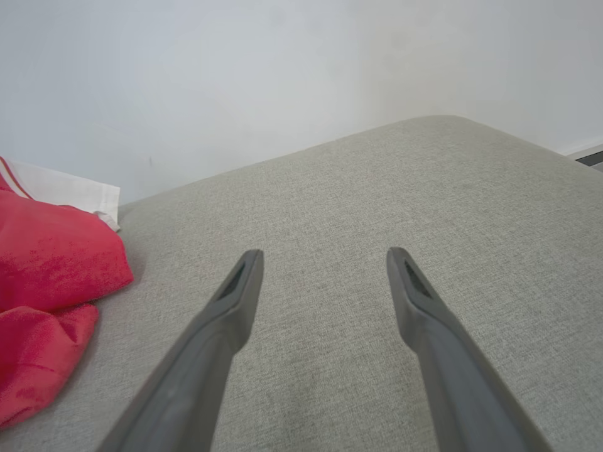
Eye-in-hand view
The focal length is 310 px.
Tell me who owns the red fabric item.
I can't tell that from the photo.
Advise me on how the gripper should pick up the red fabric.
Pinch a raised fold and lift gently.
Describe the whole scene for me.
Two dark gripper fingers reach over a mostly empty, grey, fabric-like surface. A bunched-up red fabric item lies at the left edge with something white behind it. A plain pale wall fills the background.
Tell me whether pixel column 248, row 292 is closer to the camera than pixel column 582, row 41.
Yes.
Guess how far the pale wall @ column 248, row 63 is from the lens.
I'd estimate 555 millimeters.
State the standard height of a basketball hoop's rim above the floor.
10 feet (about 3.05 metres).
